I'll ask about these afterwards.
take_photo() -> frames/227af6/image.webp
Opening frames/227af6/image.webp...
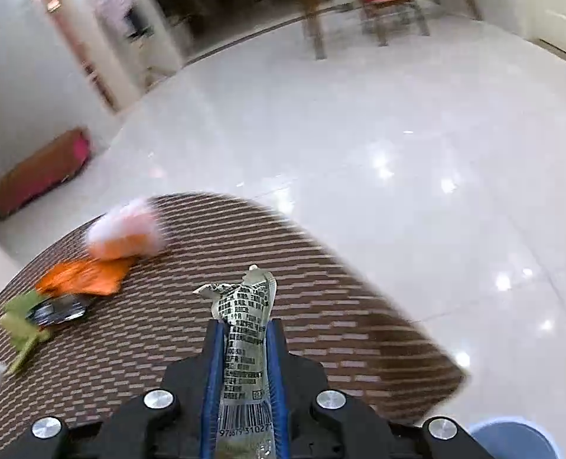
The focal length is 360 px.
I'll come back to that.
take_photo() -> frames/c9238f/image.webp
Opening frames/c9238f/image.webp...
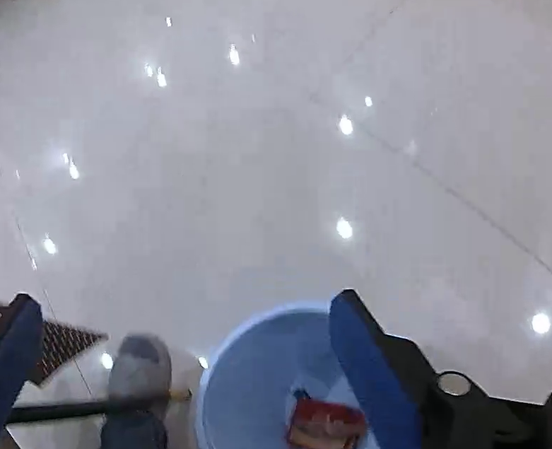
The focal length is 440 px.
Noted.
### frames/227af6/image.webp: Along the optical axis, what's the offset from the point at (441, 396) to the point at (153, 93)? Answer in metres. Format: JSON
{"value_m": 3.5}

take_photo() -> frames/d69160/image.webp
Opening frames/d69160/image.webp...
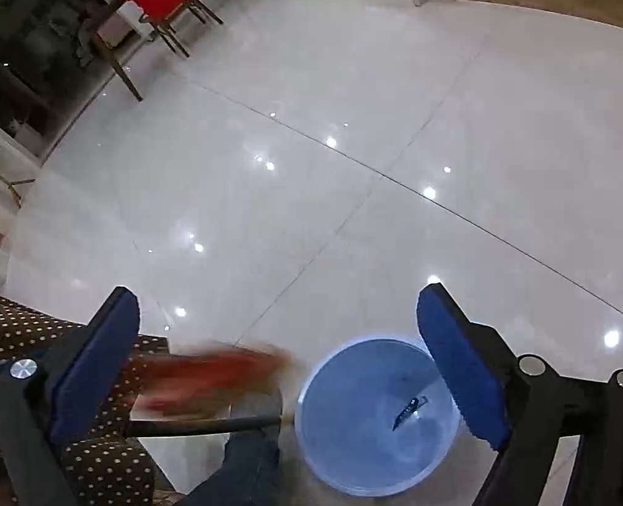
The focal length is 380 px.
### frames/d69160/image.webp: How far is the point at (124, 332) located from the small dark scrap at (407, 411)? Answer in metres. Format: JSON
{"value_m": 0.7}

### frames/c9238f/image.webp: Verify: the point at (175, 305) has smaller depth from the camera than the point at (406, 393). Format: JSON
{"value": false}

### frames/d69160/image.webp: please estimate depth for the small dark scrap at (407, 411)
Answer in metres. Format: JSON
{"value_m": 0.7}

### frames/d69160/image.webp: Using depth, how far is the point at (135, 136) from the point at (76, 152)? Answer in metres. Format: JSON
{"value_m": 1.2}

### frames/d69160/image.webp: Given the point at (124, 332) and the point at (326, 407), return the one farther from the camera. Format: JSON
{"value": "point at (326, 407)"}

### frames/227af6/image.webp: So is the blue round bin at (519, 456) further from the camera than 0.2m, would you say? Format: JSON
{"value": true}

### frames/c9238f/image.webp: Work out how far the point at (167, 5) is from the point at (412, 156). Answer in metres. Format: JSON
{"value_m": 1.1}

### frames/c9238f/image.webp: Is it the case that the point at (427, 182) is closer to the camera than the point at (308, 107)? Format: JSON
{"value": true}

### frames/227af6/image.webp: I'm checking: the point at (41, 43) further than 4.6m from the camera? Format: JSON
{"value": false}

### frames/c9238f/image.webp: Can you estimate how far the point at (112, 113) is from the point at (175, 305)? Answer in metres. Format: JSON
{"value_m": 0.7}

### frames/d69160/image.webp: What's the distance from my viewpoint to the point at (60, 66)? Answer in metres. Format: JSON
{"value_m": 3.8}

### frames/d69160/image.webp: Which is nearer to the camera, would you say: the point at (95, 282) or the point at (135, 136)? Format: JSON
{"value": "point at (95, 282)"}

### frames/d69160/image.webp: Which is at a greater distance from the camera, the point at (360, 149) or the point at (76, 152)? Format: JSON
{"value": "point at (76, 152)"}

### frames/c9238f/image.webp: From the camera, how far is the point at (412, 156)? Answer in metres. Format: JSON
{"value_m": 0.9}

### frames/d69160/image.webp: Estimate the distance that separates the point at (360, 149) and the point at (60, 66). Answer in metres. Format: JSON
{"value_m": 4.7}

